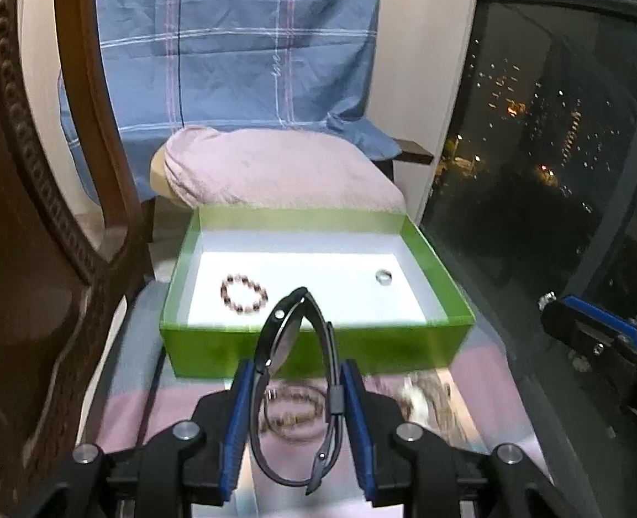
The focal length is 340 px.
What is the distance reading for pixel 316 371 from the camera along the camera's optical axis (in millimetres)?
291

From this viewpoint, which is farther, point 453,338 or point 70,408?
point 453,338

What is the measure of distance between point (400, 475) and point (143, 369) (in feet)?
0.828

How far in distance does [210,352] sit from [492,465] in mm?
238

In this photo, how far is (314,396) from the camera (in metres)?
0.283

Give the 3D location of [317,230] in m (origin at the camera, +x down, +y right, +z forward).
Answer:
(-0.037, -0.001, 0.439)

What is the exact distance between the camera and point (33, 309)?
0.483 feet

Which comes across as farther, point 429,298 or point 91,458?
point 429,298

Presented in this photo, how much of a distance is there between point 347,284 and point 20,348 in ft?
1.160

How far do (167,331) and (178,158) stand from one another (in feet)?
1.067

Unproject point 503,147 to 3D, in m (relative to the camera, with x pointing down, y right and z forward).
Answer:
(-0.364, 0.596, 0.934)

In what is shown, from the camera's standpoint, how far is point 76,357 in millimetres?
181

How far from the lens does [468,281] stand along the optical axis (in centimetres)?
111.6

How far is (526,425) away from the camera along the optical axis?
0.877 ft

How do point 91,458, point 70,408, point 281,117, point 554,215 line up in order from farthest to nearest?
1. point 281,117
2. point 554,215
3. point 70,408
4. point 91,458

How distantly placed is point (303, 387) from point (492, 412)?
0.193 m

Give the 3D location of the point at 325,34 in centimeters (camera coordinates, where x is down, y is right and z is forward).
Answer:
(-67.9, 3.1, 86.6)

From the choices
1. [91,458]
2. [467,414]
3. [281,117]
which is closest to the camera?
[91,458]

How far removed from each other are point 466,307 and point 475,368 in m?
0.085

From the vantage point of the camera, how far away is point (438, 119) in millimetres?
1126

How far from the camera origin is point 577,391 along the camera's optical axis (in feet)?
2.005

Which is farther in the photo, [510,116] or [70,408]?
[510,116]

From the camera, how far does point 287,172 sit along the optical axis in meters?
0.497
